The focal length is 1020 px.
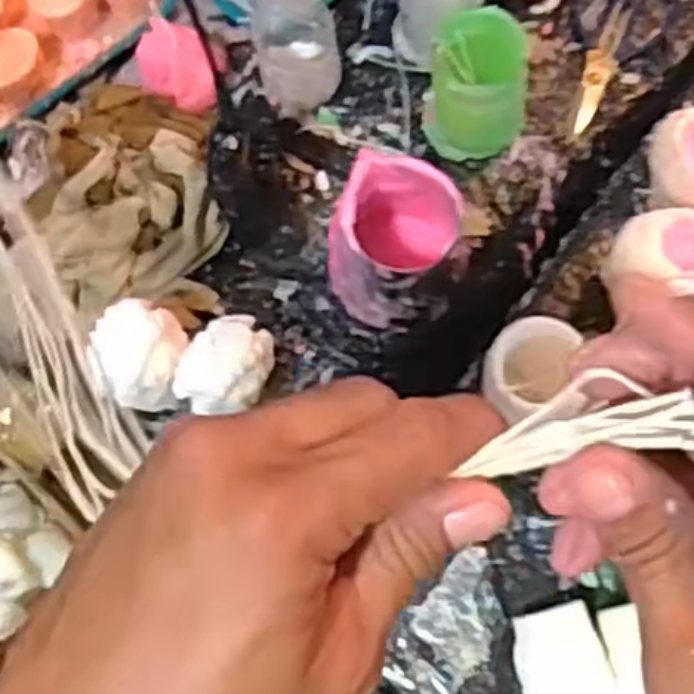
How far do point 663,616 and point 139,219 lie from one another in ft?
1.89

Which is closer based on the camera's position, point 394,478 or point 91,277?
point 394,478

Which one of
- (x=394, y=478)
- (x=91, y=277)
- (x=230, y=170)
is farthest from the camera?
(x=91, y=277)

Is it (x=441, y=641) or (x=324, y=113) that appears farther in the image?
(x=324, y=113)

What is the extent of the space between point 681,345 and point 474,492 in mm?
68

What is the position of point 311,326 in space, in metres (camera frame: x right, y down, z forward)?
(-0.026, -0.016, 0.761)

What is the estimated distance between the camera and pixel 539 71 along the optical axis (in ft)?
2.66

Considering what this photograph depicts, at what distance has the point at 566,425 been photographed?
0.845 feet

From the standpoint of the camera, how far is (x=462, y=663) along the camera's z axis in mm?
682

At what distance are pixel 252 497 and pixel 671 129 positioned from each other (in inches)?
21.97

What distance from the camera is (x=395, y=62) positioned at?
0.82 m

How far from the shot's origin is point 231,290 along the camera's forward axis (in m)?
0.77

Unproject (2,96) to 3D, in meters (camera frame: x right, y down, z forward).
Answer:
(-0.264, -0.193, 0.796)

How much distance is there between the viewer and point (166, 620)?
0.756 ft

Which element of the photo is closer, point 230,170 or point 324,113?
point 230,170

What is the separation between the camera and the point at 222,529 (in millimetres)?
230

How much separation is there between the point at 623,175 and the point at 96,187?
0.41 meters

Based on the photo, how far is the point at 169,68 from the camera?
2.523 feet

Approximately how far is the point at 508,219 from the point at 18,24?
427mm

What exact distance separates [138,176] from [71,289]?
0.10 meters

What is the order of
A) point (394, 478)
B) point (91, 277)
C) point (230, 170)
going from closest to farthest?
1. point (394, 478)
2. point (230, 170)
3. point (91, 277)

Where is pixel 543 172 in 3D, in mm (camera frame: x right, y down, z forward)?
(155, -137, 782)

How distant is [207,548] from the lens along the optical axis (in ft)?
0.75
